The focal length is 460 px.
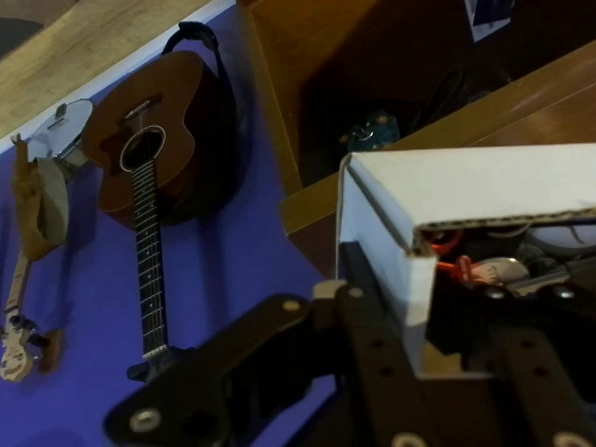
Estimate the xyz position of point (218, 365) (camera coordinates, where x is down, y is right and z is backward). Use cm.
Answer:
(3.1, -1.7, -9.7)

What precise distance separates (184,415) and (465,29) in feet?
2.264

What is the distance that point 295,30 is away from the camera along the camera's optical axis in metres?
0.606

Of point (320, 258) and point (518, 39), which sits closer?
point (320, 258)

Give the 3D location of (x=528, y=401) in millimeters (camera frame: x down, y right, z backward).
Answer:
(31, 40, -78)

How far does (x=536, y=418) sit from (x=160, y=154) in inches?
36.40

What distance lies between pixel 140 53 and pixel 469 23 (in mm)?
1307

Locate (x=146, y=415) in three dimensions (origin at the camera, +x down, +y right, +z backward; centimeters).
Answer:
(3.6, -2.8, -8.4)

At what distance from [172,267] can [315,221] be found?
71.0 cm

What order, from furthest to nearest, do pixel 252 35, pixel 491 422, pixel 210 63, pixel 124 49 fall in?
pixel 124 49
pixel 210 63
pixel 252 35
pixel 491 422

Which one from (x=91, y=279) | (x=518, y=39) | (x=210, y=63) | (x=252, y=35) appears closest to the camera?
(x=252, y=35)

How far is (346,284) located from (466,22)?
624 millimetres

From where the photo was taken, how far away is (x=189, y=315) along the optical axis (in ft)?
2.839

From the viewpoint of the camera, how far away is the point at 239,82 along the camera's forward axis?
1256mm

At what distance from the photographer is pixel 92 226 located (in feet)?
3.864

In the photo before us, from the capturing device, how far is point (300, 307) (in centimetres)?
12.0

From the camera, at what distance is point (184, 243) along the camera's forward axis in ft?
3.229

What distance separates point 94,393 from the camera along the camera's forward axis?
2.857 ft

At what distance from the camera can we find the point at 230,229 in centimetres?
94.6

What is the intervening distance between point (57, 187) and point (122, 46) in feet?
2.276

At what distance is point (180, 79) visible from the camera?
1.031 m

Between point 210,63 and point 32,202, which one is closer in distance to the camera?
point 32,202

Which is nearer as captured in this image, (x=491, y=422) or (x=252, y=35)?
(x=491, y=422)
